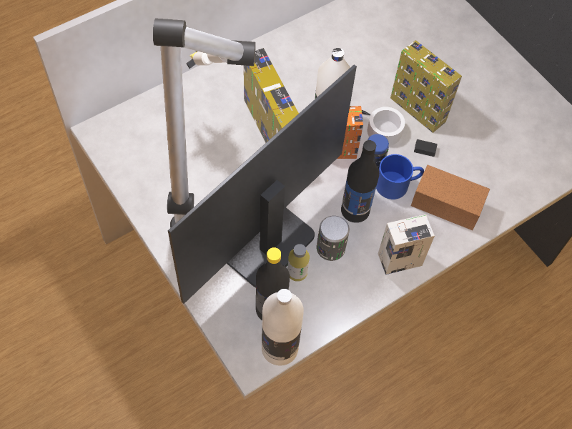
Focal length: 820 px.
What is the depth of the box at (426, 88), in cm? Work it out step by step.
Actual size ≈ 17.9 cm
Endpoints: (398, 66), (451, 107)
Size in pixels = √((451 − 398)² + (107 − 66)²) = 67 px
Depth = focal length × actual size / size in pixels = 820 × 17.9 / 67 = 219.1 cm
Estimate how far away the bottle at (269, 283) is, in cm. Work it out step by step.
Actual size ≈ 7.3 cm
Endpoints: (256, 283), (289, 283)
Size in pixels = 289 − 256 = 33 px
Depth = focal length × actual size / size in pixels = 820 × 7.3 / 33 = 181.4 cm
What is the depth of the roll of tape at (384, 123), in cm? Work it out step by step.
Actual size ≈ 9.5 cm
Endpoints: (369, 117), (401, 131)
Size in pixels = √((401 − 369)² + (131 − 117)²) = 35 px
Depth = focal length × actual size / size in pixels = 820 × 9.5 / 35 = 222.6 cm
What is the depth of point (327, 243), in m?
1.98
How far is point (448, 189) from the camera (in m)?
2.09
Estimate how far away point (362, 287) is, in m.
2.03
